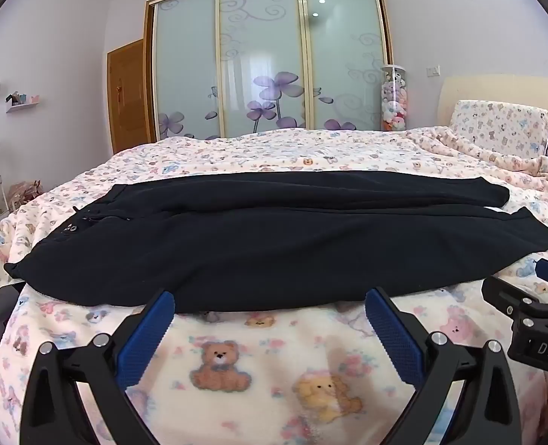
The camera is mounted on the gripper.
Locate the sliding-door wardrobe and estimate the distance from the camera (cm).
(264, 63), 181 centimeters

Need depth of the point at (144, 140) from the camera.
approx. 213 centimeters

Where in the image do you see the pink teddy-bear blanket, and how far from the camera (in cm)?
(271, 376), 10 centimeters

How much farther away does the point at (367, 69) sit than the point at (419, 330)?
approx. 174 centimeters

